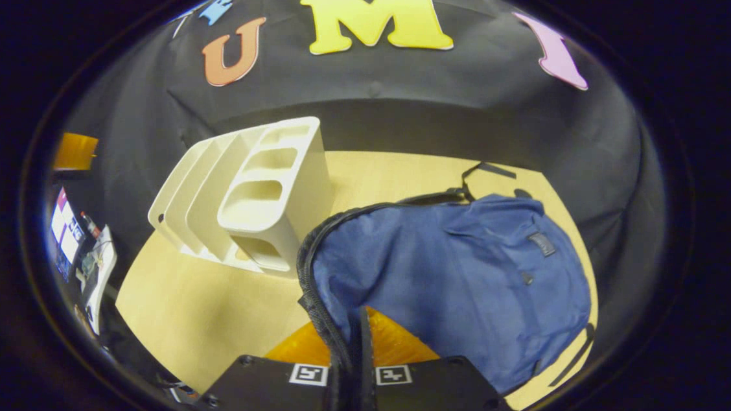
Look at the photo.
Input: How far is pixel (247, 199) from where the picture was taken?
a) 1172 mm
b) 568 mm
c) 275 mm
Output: c)
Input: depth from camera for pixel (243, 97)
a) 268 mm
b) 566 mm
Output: b)
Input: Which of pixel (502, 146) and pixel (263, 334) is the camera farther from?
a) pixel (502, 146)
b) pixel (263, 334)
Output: a)
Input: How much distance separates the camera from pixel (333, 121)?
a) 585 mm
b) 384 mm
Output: a)
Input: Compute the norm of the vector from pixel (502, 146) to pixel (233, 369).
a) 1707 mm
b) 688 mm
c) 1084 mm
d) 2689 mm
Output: b)
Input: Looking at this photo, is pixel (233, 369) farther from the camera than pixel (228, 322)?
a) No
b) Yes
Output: a)
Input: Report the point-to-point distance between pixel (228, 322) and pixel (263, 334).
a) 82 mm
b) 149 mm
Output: a)
